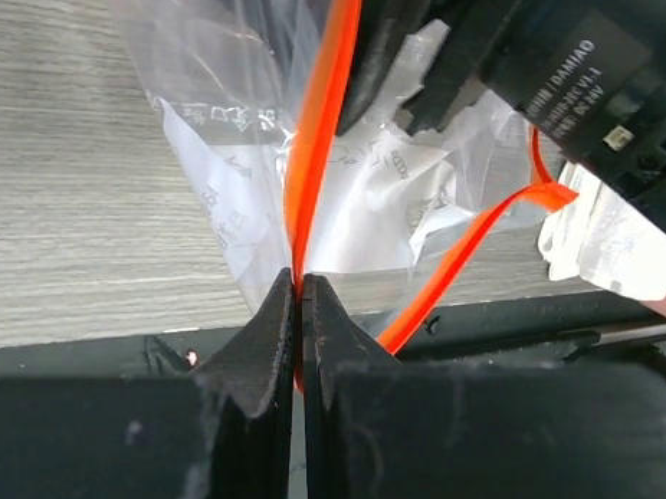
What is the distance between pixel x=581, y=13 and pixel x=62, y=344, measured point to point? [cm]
Around 24.6cm

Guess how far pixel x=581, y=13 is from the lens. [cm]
Around 14.3cm

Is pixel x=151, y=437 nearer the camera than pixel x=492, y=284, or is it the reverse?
Pixel x=151, y=437

